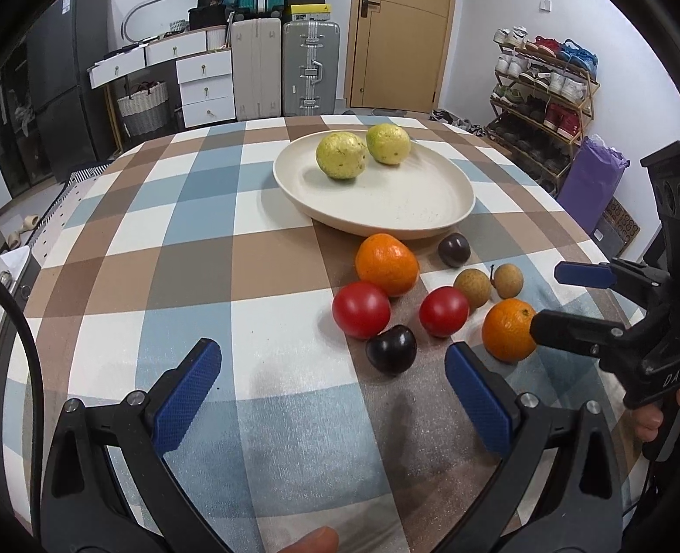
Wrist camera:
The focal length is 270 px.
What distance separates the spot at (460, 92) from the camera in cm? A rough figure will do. It's about 191 centimeters away.
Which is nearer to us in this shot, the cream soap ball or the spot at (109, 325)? I'd need a view that shows the cream soap ball, and this one doesn't.
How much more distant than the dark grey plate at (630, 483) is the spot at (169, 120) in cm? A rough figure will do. I can't spot any dark grey plate.
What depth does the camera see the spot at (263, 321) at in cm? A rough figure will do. 17 centimeters or so.
